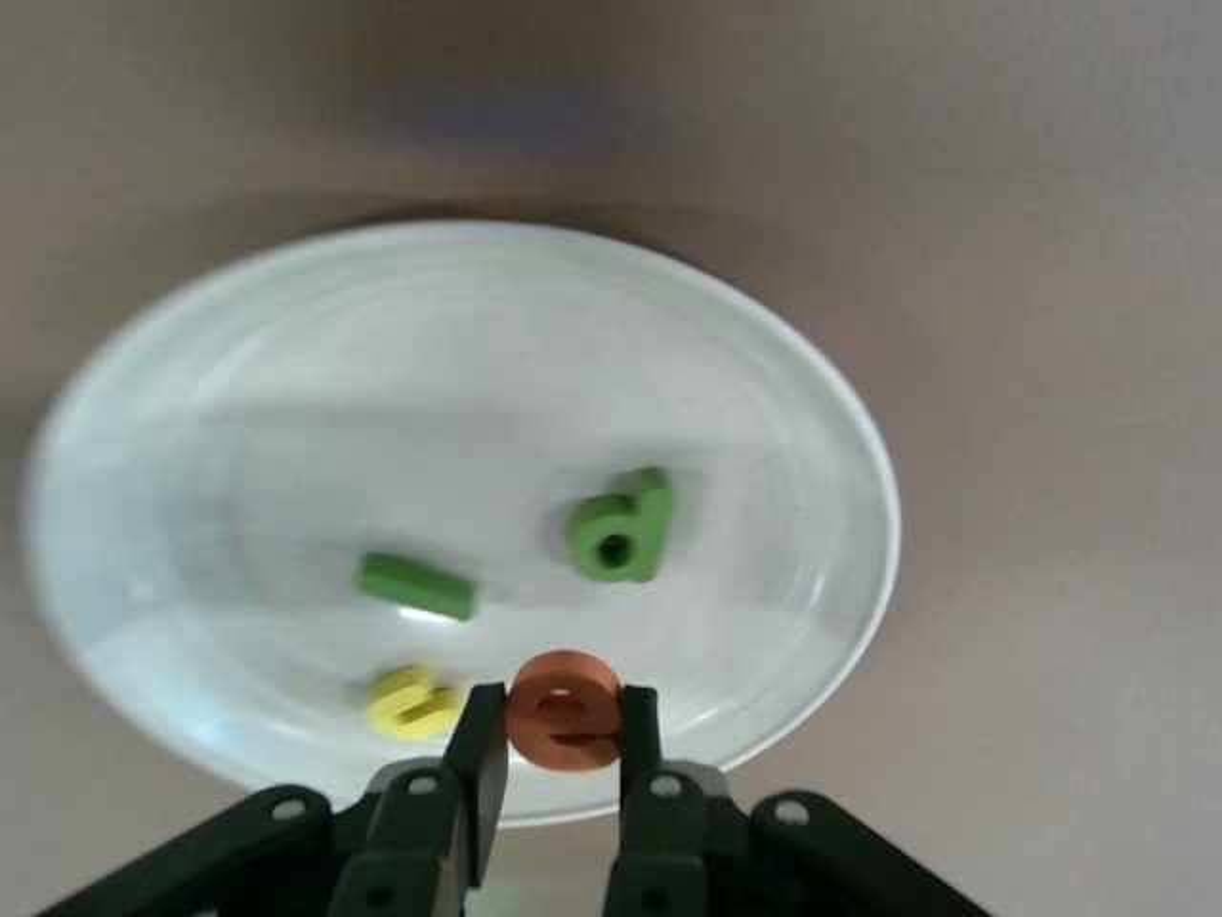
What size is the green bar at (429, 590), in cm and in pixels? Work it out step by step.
Physical size ≈ 3.1 cm
Opposite edges: (360, 567), (474, 605)
Size in the image = sqrt((474 - 360)^2 + (605 - 567)^2) = 120 px
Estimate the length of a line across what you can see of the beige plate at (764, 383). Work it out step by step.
Physical size ≈ 18.3 cm
Opposite edges: (26, 546), (889, 467)
Size in the image = sqrt((889 - 26)^2 + (546 - 467)^2) = 867 px
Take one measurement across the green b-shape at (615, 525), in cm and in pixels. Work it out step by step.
Physical size ≈ 2.6 cm
Opposite edges: (568, 525), (671, 525)
Size in the image = 671 - 568 = 103 px
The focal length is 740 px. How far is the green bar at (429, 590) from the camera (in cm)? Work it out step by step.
Depth = focal length * physical size / size in the image = 740 * 3.1 / 120 = 19.1 cm
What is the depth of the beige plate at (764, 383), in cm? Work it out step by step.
Depth = focal length * physical size / size in the image = 740 * 18.3 / 867 = 15.6 cm
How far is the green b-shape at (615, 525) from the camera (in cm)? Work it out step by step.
Depth = focal length * physical size / size in the image = 740 * 2.6 / 103 = 18.7 cm
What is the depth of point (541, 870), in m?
0.32
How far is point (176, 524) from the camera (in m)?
0.17
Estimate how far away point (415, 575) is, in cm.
19.4
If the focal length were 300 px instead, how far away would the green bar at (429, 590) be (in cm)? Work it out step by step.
Depth = focal length * physical size / size in the image = 300 * 3.1 / 120 = 7.8 cm
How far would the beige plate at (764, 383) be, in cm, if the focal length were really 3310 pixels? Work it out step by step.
Depth = focal length * physical size / size in the image = 3310 * 18.3 / 867 = 69.9 cm
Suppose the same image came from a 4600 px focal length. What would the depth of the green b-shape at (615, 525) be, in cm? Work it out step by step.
Depth = focal length * physical size / size in the image = 4600 * 2.6 / 103 = 116.1 cm
